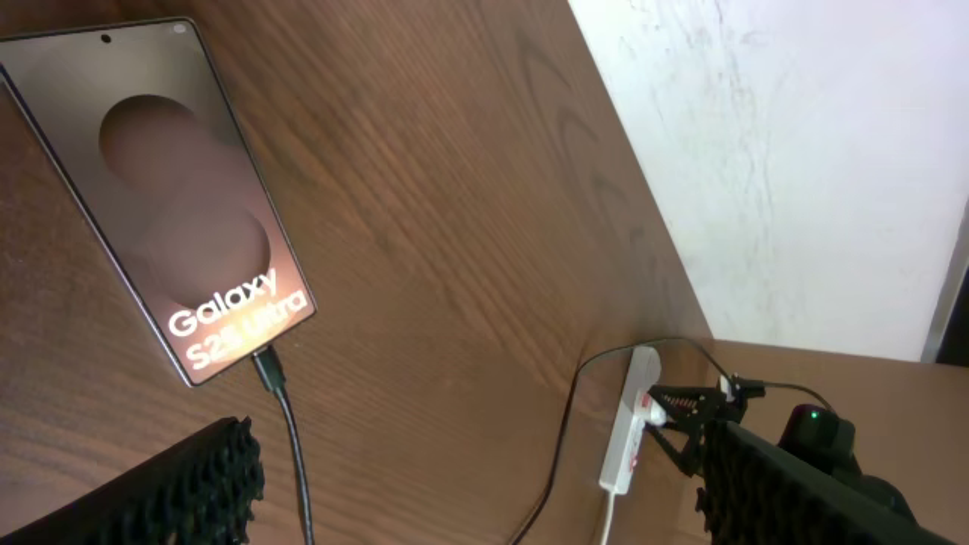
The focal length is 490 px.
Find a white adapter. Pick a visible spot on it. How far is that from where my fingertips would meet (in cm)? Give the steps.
Where the fingertips would meet: pixel (483, 447), depth ≈ 9.5 cm
White adapter: pixel (641, 411), depth ≈ 66.6 cm
Ahead = object depth − fingertip depth = 66.6 − 9.5 = 57.1 cm
Right of the fingertips ≈ 20.7 cm
Down from the fingertips ≈ 15.3 cm
Total distance = √(ahead² + right² + down²) = √(57.1² + 20.7² + 15.3²) = 62.6 cm
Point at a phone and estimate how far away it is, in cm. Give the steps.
Pixel: (115, 85)
Edges: (88, 219), (238, 128)
Size in pixels = √((238 − 88)² + (219 − 128)²) = 175 px
Real size ≈ 7.7 cm
Depth = focal length × real size ÷ size in pixels = 490 × 7.7 ÷ 175 = 21.6 cm
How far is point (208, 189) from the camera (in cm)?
23.9
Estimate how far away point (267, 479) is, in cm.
28.4
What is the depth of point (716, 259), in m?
0.848
